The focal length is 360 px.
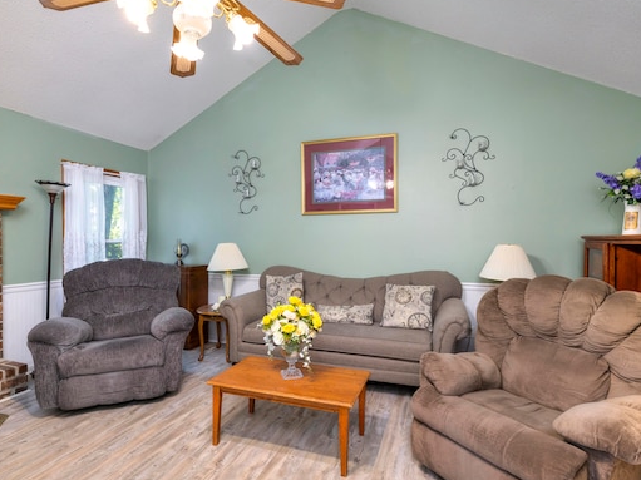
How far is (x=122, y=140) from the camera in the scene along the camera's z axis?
13.9 feet

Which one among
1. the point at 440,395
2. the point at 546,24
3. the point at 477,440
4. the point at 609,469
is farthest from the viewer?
the point at 546,24

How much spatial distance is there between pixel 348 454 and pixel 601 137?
3.25 metres

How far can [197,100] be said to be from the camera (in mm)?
4215

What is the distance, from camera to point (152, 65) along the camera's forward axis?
3428mm

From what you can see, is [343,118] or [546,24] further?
[343,118]

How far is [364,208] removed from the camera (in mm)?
3761

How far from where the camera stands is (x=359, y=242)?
3790 millimetres

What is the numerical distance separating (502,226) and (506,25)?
165 cm

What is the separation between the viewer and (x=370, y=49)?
12.2 ft

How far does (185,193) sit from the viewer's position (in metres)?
4.50

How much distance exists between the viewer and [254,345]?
319cm

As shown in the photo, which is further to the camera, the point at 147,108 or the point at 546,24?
the point at 147,108

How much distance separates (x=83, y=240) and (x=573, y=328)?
4216mm

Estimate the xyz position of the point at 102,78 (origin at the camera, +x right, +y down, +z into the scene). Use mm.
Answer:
(-1983, -1467, 3332)

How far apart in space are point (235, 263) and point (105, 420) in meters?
1.78

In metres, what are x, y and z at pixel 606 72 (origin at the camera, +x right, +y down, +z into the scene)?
(2.27, -1.33, 2.87)

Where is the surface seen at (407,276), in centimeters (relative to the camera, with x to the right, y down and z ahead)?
(83, 35, 346)

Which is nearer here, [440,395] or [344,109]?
[440,395]

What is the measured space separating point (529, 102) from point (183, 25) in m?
3.04

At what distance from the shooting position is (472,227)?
342 cm

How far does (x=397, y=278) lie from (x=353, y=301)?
48 centimetres

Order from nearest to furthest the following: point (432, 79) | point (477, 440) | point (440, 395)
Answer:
point (477, 440) → point (440, 395) → point (432, 79)
